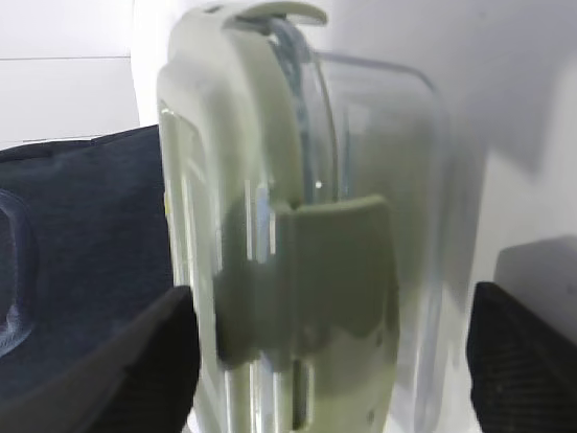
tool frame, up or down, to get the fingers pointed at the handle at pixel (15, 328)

down

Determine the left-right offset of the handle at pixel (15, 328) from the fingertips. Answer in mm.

left 183 millimetres

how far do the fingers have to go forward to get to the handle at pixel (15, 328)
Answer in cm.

about 15.4 centimetres

